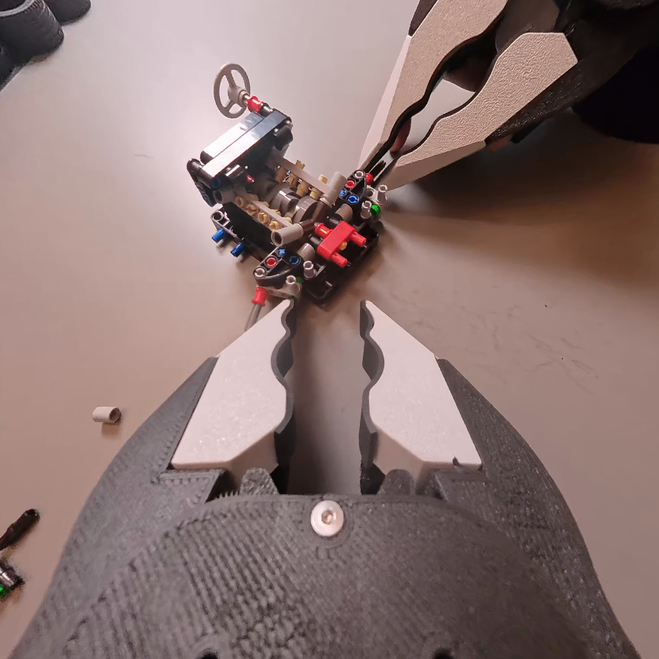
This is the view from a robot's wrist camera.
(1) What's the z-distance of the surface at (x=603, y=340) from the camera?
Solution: 157 mm
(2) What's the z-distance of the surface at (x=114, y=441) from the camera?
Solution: 136 mm
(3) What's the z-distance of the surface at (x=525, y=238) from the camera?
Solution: 176 mm
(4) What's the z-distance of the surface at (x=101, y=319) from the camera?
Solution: 154 mm
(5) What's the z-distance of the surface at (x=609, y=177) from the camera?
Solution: 192 mm
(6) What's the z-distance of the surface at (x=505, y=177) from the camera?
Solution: 190 mm
